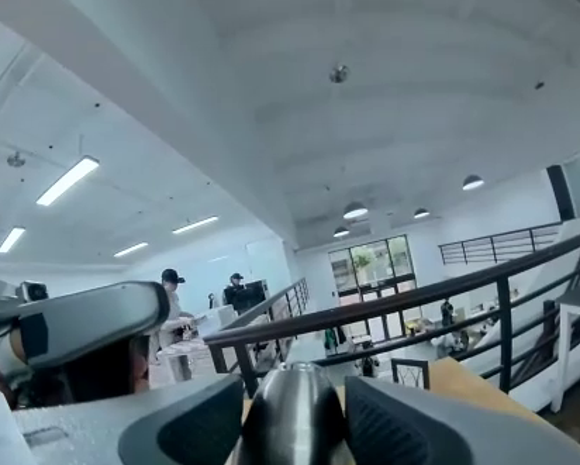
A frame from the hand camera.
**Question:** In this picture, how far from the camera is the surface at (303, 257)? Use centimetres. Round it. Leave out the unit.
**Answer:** 669

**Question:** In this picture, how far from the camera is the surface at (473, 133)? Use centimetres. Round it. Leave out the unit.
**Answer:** 403

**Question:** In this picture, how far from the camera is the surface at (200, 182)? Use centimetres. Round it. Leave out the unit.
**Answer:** 432

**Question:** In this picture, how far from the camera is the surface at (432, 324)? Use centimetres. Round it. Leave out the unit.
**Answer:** 628

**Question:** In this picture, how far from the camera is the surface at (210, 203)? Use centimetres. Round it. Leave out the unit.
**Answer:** 527

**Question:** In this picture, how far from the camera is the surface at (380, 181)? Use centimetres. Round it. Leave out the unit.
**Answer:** 610

